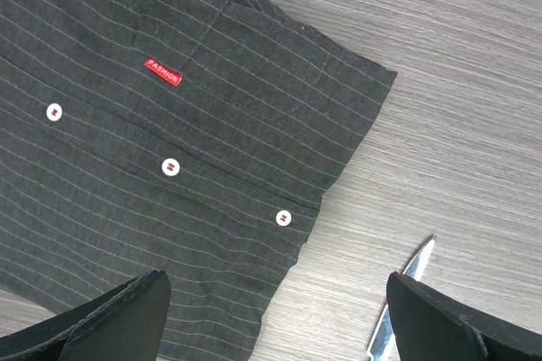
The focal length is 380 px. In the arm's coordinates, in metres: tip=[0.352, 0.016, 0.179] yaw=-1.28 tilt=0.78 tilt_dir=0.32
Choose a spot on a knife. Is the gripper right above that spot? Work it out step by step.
Knife: pixel (380, 345)
Where the gripper would land: (283, 242)
Error right in the image ~ 0.082 m
Error up in the image ~ -0.091 m
Image right, in the arm's axes = (cos(yaw), sin(yaw)) = (cos(-1.28), sin(-1.28)) = (0.287, -0.958)
Image up, in the arm's axes = (-sin(yaw), cos(yaw)) = (0.958, 0.287)
Move = error right * image right + error up * image up = 0.082 * (0.287, -0.958) + (-0.091) * (0.958, 0.287) = (-0.064, -0.105) m
Goal = tip + move = (0.352, 0.016) + (-0.064, -0.105) = (0.288, -0.089) m
Length of the move = sqrt((-0.064)**2 + (-0.105)**2) = 0.123 m
Lined up (within 0.02 m)? 0.123 >= 0.02, so no
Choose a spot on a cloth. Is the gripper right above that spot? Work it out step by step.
Cloth: pixel (85, 133)
Where the gripper would land: (283, 242)
Error right in the image ~ -0.129 m
Error up in the image ~ 0.074 m
Image right, in the arm's axes = (cos(yaw), sin(yaw)) = (cos(-1.28), sin(-1.28)) = (0.287, -0.958)
Image up, in the arm's axes = (-sin(yaw), cos(yaw)) = (0.958, 0.287)
Move = error right * image right + error up * image up = -0.129 * (0.287, -0.958) + 0.074 * (0.958, 0.287) = (0.034, 0.145) m
Goal = tip + move = (0.352, 0.016) + (0.034, 0.145) = (0.386, 0.161) m
Length of the move = sqrt(0.034**2 + 0.145**2) = 0.149 m
Lined up (within 0.02 m)? 0.149 >= 0.02, so no
